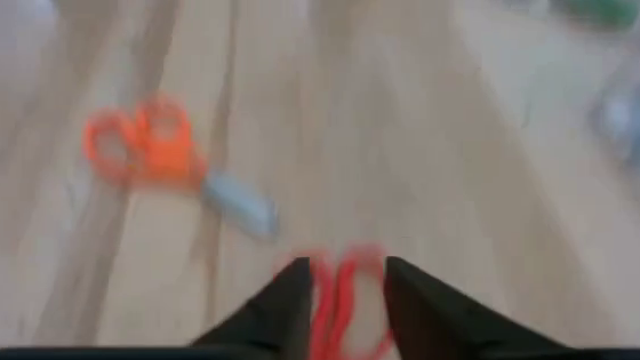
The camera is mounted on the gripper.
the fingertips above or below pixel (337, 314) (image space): above
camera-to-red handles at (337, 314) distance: 6.7 in
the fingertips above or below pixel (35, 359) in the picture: above
